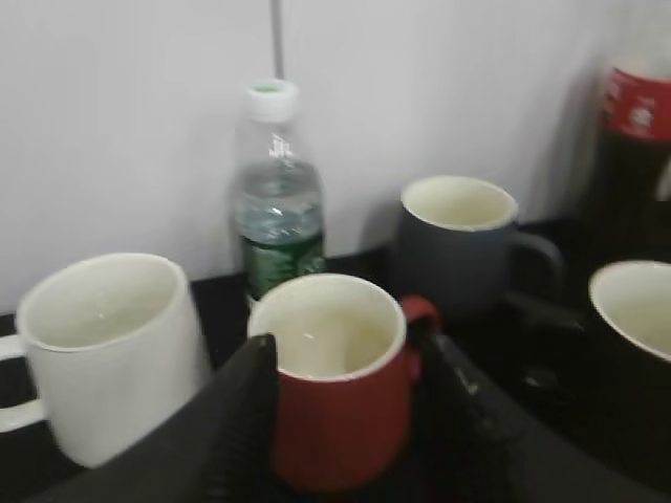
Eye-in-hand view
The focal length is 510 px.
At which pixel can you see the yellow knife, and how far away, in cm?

I can't tell, because I don't see any yellow knife.

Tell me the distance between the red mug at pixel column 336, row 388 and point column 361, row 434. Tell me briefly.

Estimated: 3.0 cm.

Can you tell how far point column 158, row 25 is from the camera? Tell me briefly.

Maybe 30.2 cm.

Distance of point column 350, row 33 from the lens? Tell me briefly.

The depth is 33.7 cm.

